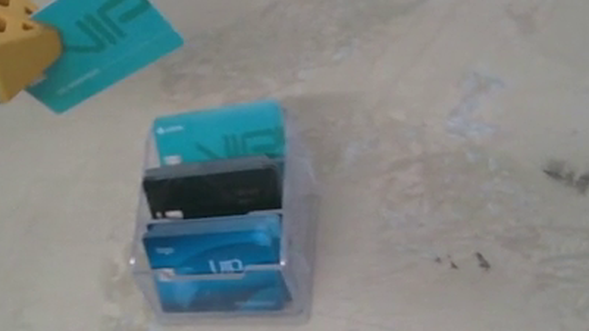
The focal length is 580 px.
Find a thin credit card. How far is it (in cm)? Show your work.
Pixel: (250, 128)
Opposite edges: (217, 109), (221, 158)
Apparent size = √((221 - 217)² + (158 - 109)²) = 49 px
True size ≈ 3.1 cm
Distance from the camera = focal length × true size / apparent size = 580 × 3.1 / 49 = 36.7 cm
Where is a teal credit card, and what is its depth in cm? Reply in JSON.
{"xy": [112, 33], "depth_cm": 27.5}
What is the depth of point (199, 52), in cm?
52.0
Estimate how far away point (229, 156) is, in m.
0.370
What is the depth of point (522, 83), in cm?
38.4
